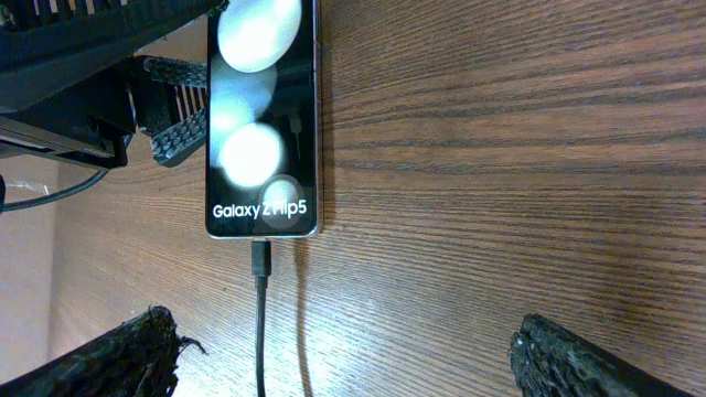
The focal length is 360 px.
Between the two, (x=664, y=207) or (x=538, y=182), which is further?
(x=538, y=182)

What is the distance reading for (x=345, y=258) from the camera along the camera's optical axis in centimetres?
16.8

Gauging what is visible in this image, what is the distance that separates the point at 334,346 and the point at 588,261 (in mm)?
114

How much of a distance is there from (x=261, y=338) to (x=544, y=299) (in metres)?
0.155

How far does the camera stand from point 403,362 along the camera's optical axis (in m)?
0.144

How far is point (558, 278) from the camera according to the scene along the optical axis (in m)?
0.109

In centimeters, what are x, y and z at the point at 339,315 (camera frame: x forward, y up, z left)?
(16.9, -5.6, 0.5)

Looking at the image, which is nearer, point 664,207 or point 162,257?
point 664,207

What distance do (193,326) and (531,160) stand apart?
0.259m

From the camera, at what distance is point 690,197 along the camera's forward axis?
0.294 feet

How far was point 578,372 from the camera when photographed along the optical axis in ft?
0.230

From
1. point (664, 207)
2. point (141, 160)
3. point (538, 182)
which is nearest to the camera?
point (664, 207)

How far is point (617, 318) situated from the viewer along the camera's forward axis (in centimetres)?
9.8

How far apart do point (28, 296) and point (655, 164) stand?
0.903m

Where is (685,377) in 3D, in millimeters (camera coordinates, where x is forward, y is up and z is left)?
(89, -45, -84)

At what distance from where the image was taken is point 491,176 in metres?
0.124

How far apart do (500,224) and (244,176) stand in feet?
0.410

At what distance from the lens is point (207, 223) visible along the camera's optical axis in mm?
189

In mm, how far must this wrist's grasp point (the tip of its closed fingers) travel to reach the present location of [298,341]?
105

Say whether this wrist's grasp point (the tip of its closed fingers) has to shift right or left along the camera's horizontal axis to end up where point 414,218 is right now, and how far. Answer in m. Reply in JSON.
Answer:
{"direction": "right", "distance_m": 0.026}

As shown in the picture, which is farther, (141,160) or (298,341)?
(141,160)

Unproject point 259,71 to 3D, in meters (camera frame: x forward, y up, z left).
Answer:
(0.189, 0.067, 0.048)

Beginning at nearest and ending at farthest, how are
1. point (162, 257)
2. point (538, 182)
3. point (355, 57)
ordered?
point (538, 182) → point (355, 57) → point (162, 257)

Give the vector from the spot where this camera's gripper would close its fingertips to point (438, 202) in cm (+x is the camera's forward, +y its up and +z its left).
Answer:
(4.2, 3.3, -3.4)

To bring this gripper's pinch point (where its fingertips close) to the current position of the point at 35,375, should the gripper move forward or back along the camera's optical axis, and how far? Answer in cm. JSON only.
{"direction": "back", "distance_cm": 3.5}

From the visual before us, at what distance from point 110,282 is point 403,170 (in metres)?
0.424

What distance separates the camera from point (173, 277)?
29.9 cm
